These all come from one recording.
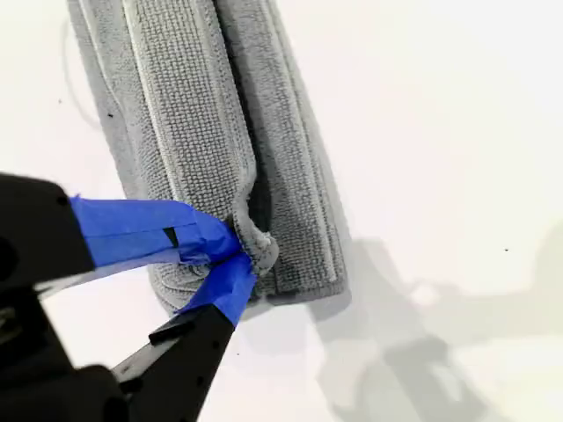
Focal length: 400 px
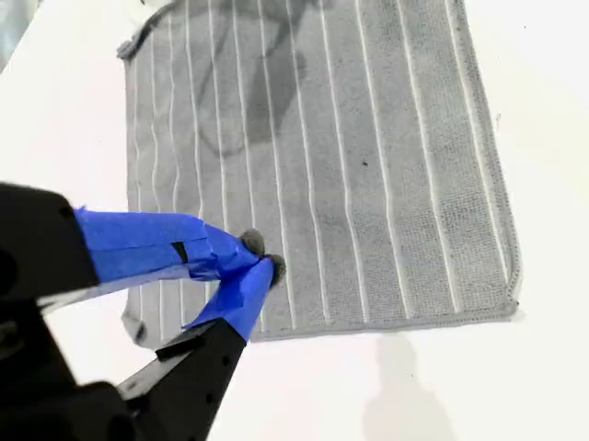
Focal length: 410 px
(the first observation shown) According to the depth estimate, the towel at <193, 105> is fifteen centimetres from the camera.
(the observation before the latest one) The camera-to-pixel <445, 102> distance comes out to fifteen centimetres.
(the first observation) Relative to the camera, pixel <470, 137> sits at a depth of fifteen centimetres.
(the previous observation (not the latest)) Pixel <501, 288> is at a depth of fifteen centimetres.
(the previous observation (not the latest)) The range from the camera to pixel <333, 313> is eighteen centimetres.
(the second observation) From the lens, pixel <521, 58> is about twenty-one centimetres away.
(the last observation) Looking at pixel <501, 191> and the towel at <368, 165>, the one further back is the towel at <368, 165>.
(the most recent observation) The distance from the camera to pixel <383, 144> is twenty-four centimetres.
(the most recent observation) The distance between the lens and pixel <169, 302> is thirty-four centimetres.
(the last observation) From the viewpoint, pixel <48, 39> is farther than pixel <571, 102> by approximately thirty-five centimetres.
